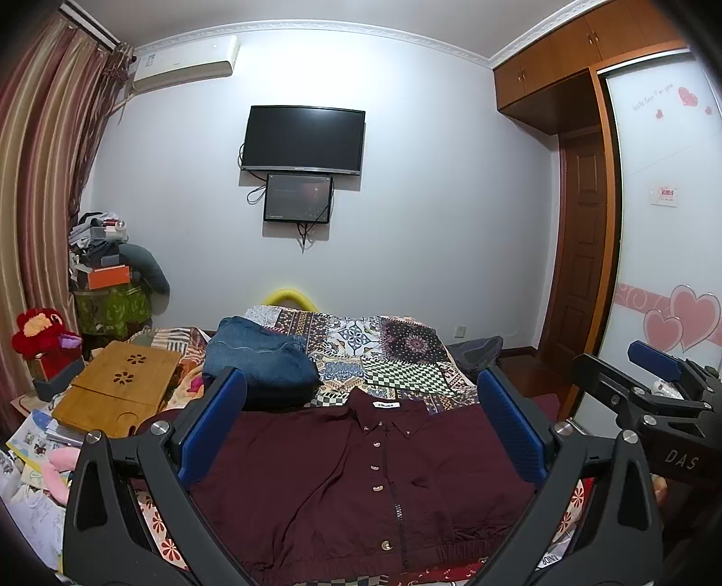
**Question:** Straight-line distance, the spot at pixel <207, 315> to the spot at pixel <595, 321>?
[A] 45.2 inches [B] 88.1 inches
**Answer:** B

**Question:** I want to know how far the spot at pixel <213, 258> is from the camera.
[A] 61.2 inches [B] 112.4 inches [C] 33.3 inches
**Answer:** A

**Question:** From this vantage point, how far off is the maroon shirt located at <361, 487>?
[A] 19.4 inches [B] 11.4 inches [C] 6.7 inches
**Answer:** B

**Question:** Tell me if the patchwork bedspread located at <397, 347> is beyond 17 inches from the camera.
[A] No [B] Yes
**Answer:** B

